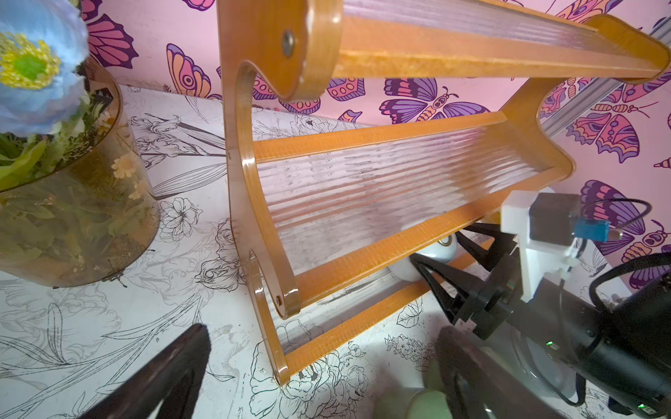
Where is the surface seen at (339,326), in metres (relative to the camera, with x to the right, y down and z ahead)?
(0.018, 0.143, 0.296)

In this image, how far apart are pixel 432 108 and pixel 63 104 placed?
2.132ft

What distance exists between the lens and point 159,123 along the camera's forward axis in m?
0.40

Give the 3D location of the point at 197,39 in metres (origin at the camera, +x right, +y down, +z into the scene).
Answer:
(-0.214, -0.263, 0.397)

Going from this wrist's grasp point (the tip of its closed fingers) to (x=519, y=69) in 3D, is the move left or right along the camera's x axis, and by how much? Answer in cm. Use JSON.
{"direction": "right", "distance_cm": 10.1}

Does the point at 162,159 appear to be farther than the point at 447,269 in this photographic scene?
Yes

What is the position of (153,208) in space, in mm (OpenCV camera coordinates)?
(-216, 4, 296)

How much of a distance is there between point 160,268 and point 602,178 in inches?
38.38

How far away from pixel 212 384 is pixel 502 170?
0.45 metres

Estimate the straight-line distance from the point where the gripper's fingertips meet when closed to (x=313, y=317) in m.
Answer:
0.23

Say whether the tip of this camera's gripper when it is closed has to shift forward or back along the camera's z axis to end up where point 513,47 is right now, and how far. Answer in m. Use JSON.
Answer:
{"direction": "forward", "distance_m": 0.030}

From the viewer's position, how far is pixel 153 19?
366 millimetres

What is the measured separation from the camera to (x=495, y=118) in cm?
41.5

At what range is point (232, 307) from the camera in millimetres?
289

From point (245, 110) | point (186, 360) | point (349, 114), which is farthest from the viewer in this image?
point (349, 114)

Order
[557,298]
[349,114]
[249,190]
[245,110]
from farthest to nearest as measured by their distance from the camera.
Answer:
[349,114]
[557,298]
[249,190]
[245,110]

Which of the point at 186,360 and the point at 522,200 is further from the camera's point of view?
the point at 522,200

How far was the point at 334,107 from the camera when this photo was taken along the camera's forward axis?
543 mm

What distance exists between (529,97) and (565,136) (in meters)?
0.45

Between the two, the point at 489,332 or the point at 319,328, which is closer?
the point at 489,332

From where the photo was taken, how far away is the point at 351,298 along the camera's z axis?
0.34 meters

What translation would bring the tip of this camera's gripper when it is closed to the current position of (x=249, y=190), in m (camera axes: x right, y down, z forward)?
(-0.048, -0.059, 0.056)

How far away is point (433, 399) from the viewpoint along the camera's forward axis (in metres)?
0.23

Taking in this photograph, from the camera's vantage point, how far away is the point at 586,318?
21.2cm

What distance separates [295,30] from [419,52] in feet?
0.15

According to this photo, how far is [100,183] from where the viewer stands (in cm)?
19.3

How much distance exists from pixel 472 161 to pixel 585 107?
23.32 inches
